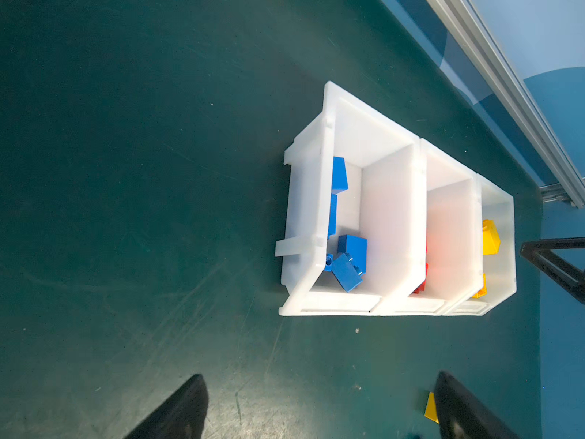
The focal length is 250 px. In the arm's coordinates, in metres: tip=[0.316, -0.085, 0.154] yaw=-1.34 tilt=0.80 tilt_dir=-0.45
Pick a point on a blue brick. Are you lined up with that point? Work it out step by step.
Blue brick: at (340, 185)
Spot straight below the gripper: (226, 317)
Offset right in the picture ≈ 0.098 m
Offset up in the picture ≈ 0.119 m
Picture right, in the arm's axes = (cos(yaw), sin(yaw)) = (cos(-1.34), sin(-1.34)) = (0.229, -0.973)
Picture up, in the arm's axes = (-sin(yaw), cos(yaw)) = (0.973, 0.229)
Move = offset right × picture right + offset up × picture up = 0.098 × (0.229, -0.973) + 0.119 × (0.973, 0.229) = (0.138, -0.068) m
Goal = tip + move = (0.316, -0.085) + (0.138, -0.068) = (0.454, -0.153) m
Distance to move = √(0.138² + (-0.068)²) = 0.154 m
Lined up (within 0.02 m)? 0.154 ≥ 0.02, so no
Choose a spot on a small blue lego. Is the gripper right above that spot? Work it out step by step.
Small blue lego: at (345, 270)
Spot straight below the gripper: (226, 317)
Offset right in the picture ≈ 0.098 m
Offset up in the picture ≈ 0.038 m
Picture right, in the arm's axes = (cos(yaw), sin(yaw)) = (cos(-1.34), sin(-1.34)) = (0.229, -0.973)
Picture up, in the arm's axes = (-sin(yaw), cos(yaw)) = (0.973, 0.229)
Move = offset right × picture right + offset up × picture up = 0.098 × (0.229, -0.973) + 0.038 × (0.973, 0.229) = (0.059, -0.087) m
Goal = tip + move = (0.316, -0.085) + (0.059, -0.087) = (0.375, -0.172) m
Distance to move = √(0.059² + (-0.087)²) = 0.105 m
Lined up (within 0.02 m)? 0.105 ≥ 0.02, so no
